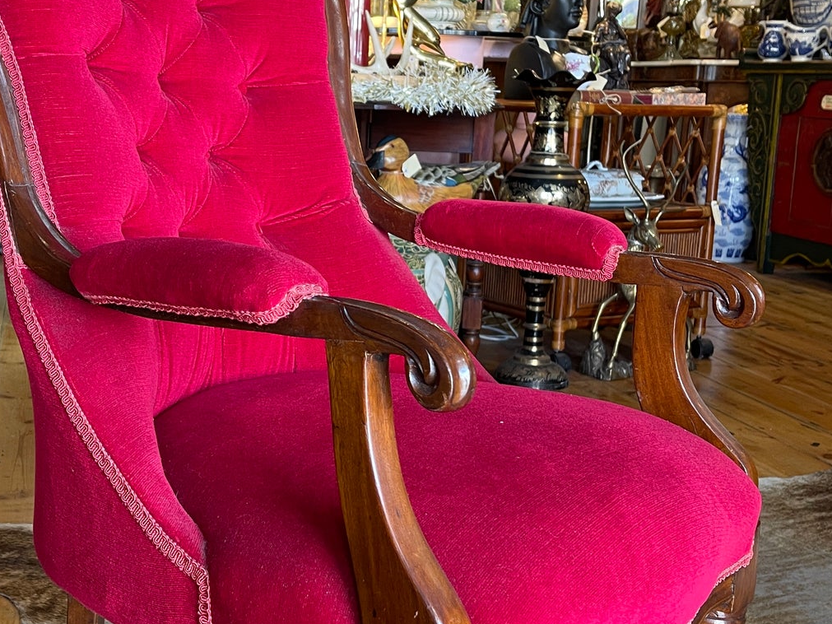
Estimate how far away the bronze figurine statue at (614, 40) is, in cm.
377.1
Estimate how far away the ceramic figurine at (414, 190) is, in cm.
293.8
